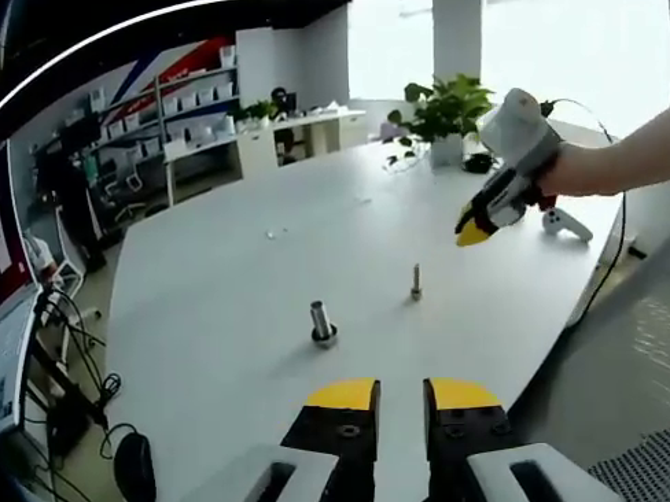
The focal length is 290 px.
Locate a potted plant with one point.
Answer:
[448, 115]

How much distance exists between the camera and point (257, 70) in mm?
4725

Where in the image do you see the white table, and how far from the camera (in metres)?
[254,369], 0.362 metres

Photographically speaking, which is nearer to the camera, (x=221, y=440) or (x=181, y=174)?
(x=221, y=440)

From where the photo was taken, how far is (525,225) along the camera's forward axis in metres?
0.57

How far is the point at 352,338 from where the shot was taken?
386mm

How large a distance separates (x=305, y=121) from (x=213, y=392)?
3.19 meters

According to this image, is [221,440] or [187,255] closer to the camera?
[221,440]

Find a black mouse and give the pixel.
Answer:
[136,468]

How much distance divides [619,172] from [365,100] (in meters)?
4.38

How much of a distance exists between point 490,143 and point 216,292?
50.8 cm

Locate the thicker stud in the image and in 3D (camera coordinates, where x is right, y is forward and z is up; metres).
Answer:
(323, 323), at (-0.017, 0.363, -0.091)

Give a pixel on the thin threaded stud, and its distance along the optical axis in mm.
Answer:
(418, 280), 416 mm

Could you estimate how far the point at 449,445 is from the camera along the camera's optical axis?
0.06 metres

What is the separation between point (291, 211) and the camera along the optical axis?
0.79 meters

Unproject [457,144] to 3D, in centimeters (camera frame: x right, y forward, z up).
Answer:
(44.4, 96.2, 40.2)

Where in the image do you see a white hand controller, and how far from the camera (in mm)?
(566,221), 496 mm

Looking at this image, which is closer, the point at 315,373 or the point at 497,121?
the point at 497,121

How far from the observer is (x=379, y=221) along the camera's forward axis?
26.20 inches

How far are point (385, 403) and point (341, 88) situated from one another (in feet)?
16.36

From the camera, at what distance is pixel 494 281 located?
428mm

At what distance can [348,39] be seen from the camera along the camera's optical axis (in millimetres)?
3777

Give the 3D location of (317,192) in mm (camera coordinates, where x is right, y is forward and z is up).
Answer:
(-55, 881, 177)
